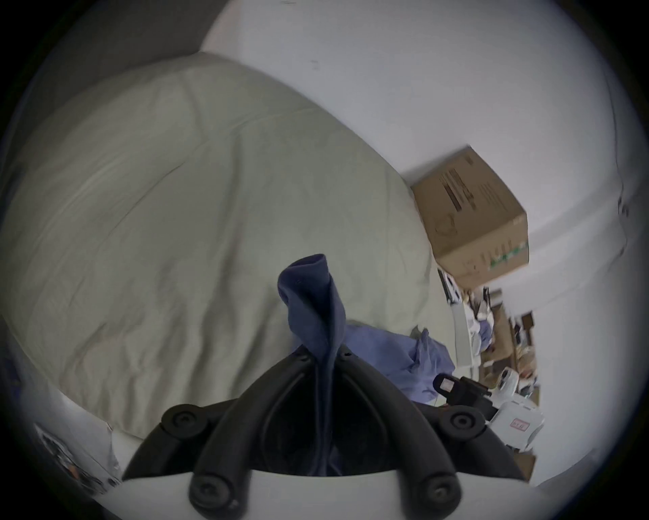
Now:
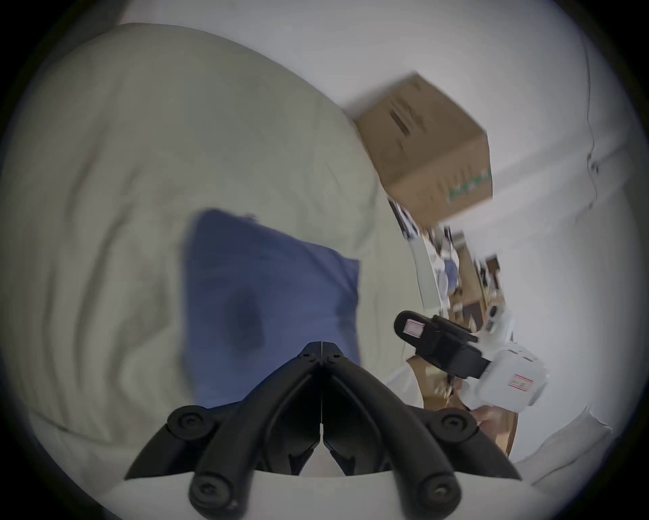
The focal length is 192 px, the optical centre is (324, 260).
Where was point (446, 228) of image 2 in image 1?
[485, 288]
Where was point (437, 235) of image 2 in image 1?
[476, 297]
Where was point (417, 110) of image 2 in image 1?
[468, 183]
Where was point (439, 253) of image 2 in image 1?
[476, 315]
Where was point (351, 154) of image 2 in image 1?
[411, 230]
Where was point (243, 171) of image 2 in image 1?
[347, 264]
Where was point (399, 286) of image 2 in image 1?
hidden
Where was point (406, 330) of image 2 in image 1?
[441, 386]
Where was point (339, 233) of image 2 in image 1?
[403, 310]
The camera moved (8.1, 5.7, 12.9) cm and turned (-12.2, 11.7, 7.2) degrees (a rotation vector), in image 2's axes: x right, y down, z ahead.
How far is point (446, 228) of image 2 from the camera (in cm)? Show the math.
Match in image 1: (485, 288)
Lens distortion: too large to triangulate
Estimated depth ~ 139.9 cm
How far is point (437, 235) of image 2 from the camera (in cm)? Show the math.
Match in image 1: (476, 297)
Lens distortion: too large to triangulate
Estimated depth ~ 111.7 cm
